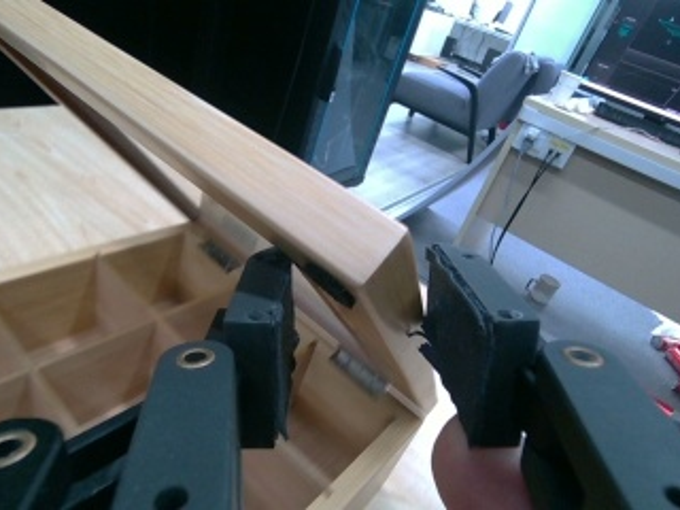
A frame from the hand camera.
Q1. What's the depth to point 508,117 (centimeters)? No need to be exact.
A1. About 342cm.

Q2. What distance separates point 443,177 from the camera (centimeters)? No need to be exact.
A2. About 282cm.

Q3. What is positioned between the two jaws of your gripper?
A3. The wooden box's lid

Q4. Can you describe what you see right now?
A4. A black two-jaw gripper is at the raised lid of a light wooden compartment box, with a grey armchair and a desk in the room behind.

Q5. Using depth, how far is point 508,117 from the box at pixel 35,341 (centimeters)? No need to be exact.
A5. About 360cm.

Q6. How far from the camera would you say the box at pixel 35,341 is (centimeters)? No need to be exact.
A6. About 28cm.

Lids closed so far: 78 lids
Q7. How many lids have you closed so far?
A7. 78 lids

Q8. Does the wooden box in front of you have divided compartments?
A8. Yes, it does.

